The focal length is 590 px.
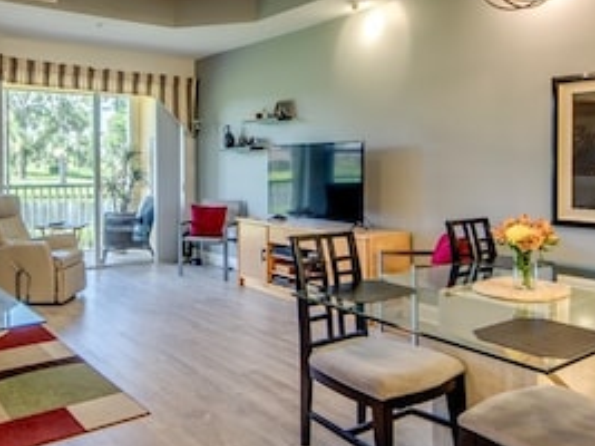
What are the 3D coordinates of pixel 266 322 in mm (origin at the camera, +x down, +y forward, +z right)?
(779, 4751, -295)

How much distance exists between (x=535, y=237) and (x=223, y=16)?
3.91 m

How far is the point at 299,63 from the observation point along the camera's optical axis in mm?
5925

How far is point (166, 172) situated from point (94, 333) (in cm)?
326

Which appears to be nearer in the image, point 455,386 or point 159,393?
point 455,386

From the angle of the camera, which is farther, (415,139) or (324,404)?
(415,139)

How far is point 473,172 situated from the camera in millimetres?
4637

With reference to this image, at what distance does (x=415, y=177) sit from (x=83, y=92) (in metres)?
3.82

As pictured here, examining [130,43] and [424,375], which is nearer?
[424,375]

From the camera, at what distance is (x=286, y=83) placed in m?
6.06

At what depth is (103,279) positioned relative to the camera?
6099mm

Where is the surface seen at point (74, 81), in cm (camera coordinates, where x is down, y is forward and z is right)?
(-155, 602, -246)

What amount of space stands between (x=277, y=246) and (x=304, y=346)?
301 centimetres

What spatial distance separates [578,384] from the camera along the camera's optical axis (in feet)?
9.16

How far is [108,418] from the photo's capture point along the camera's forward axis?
9.46 ft

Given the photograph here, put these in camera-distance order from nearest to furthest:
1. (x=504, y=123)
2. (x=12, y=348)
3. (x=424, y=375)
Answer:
(x=424, y=375)
(x=12, y=348)
(x=504, y=123)

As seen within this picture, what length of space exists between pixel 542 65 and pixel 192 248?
4.30 m

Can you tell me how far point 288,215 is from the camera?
5.90 metres

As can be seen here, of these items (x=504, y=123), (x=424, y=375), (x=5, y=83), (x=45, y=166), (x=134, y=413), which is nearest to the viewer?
(x=424, y=375)

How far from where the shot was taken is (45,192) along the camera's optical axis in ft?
21.8

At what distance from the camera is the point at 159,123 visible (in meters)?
7.07

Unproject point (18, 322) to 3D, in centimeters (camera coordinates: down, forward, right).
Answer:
(55, 305, -155)

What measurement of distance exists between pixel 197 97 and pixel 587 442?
6.05 metres
